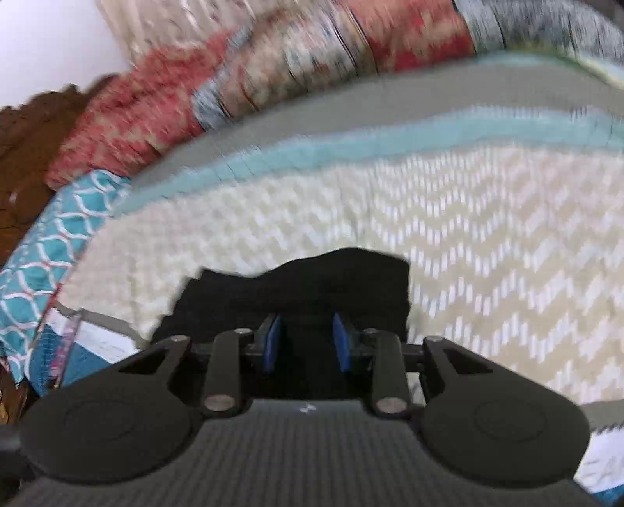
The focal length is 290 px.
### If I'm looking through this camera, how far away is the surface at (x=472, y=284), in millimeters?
About 190mm from the camera.

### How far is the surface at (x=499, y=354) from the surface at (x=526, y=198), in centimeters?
15.1cm or so.

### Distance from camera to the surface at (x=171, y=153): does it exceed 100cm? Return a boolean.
False

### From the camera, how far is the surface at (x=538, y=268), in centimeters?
Roughly 16.5cm from the viewpoint.

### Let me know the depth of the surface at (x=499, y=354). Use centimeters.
Somewhere near 14.8cm.

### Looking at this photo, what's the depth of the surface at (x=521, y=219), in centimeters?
It's roughly 19.8cm from the lens.

